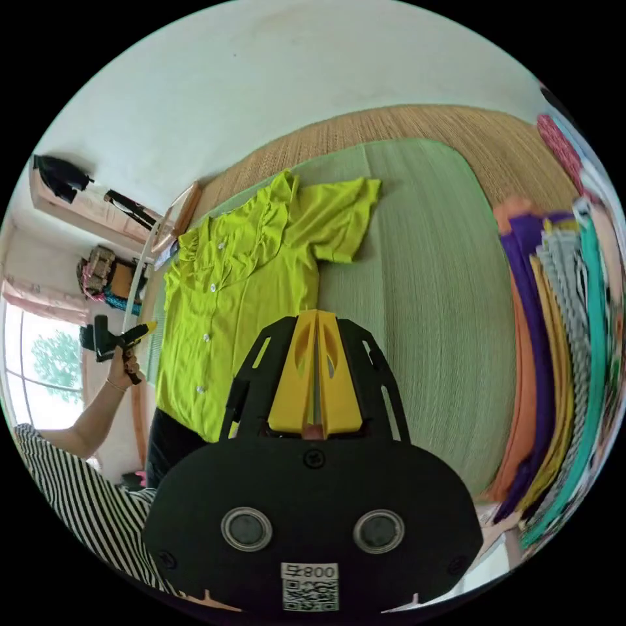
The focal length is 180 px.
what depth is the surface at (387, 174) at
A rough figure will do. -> approx. 12 inches
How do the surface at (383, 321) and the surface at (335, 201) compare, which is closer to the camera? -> the surface at (383, 321)
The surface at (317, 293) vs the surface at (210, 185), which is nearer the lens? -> the surface at (317, 293)
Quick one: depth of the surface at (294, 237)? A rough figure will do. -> approx. 15 inches
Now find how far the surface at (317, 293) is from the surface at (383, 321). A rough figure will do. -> approx. 5 inches
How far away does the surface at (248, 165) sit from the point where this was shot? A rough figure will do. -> approx. 23 inches
